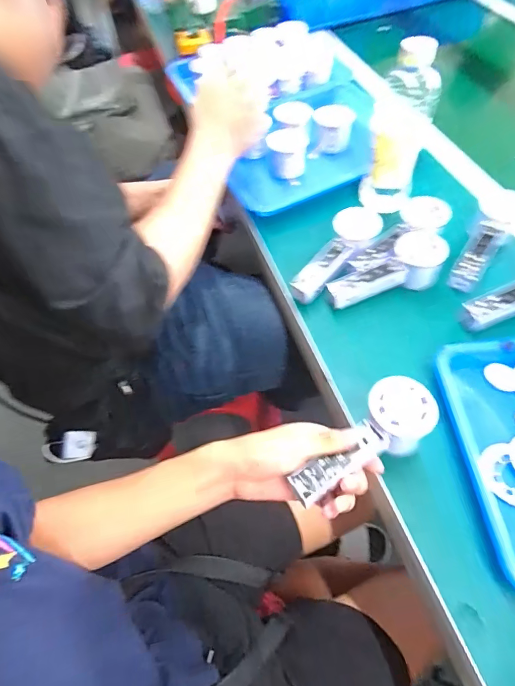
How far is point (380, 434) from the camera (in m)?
0.36
